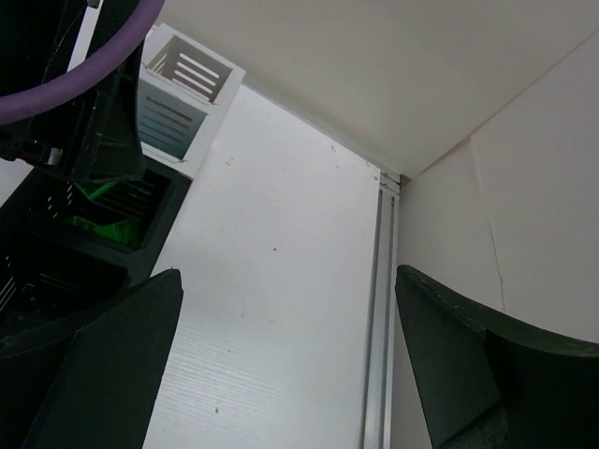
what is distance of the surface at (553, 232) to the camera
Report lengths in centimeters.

~43.9 cm

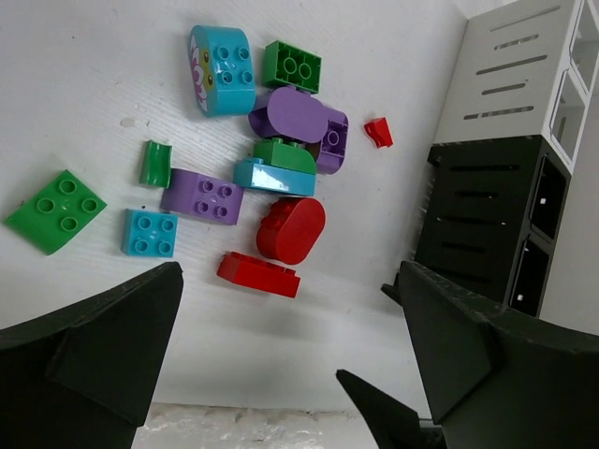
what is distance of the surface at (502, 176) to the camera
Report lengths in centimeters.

~38.9 cm

